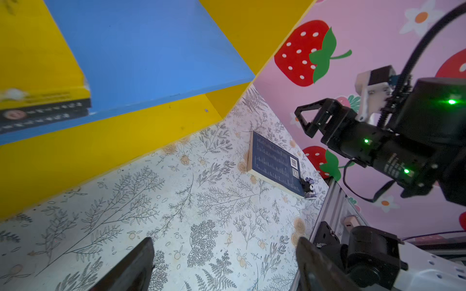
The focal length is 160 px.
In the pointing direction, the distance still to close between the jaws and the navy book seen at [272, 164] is thirty-two centimetres.
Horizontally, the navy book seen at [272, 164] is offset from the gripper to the right.
